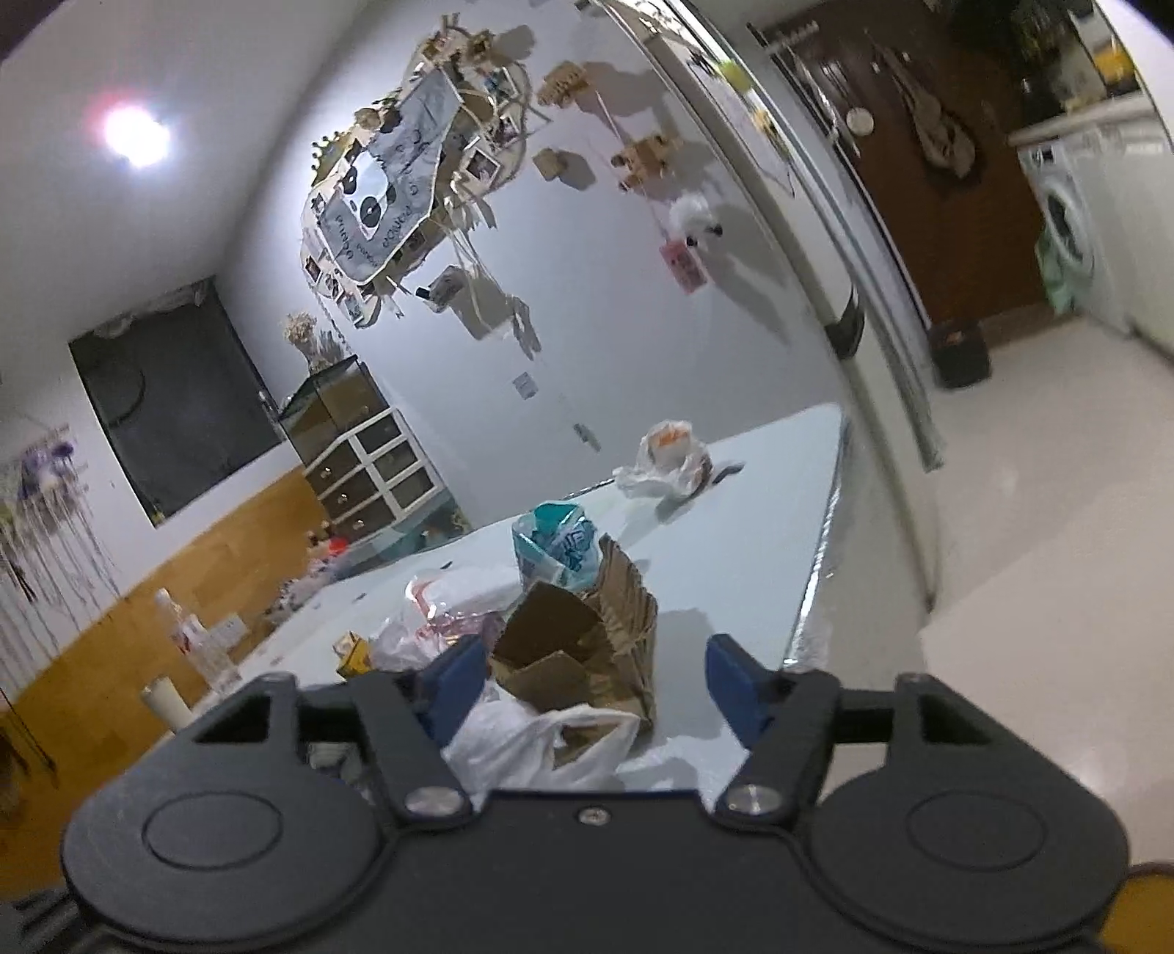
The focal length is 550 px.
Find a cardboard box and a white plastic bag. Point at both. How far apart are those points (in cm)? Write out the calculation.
Cardboard box: pixel (577, 660), depth ≈ 25.2 cm
White plastic bag: pixel (674, 465), depth ≈ 45.7 cm
Gap in the image plane ≈ 13.1 cm
Depth gap = 45.7 − 25.2 = 20.5 cm
Distance = √(gap in the image plane² + depth gap²) = √(13.1² + 20.5²) = 24.3 cm
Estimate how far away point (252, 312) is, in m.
1.643
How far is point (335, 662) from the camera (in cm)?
61.1
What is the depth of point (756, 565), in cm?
29.9
